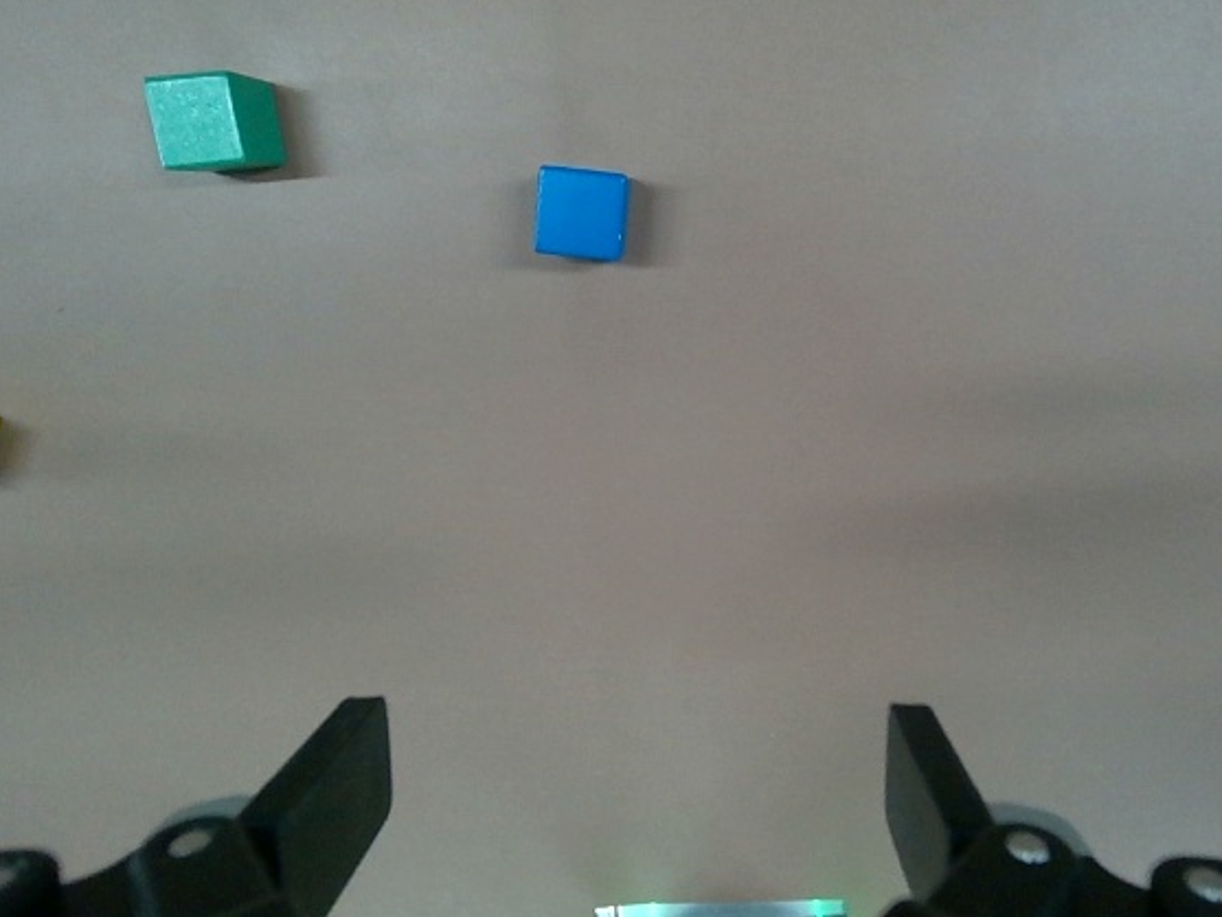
The width across the blue block at pixel (582, 213) works out to 0.056 m.
Measured from the camera, the green block at pixel (213, 121) is 0.471 m away.
The blue block at pixel (582, 213) appears at a camera distance of 0.484 m.
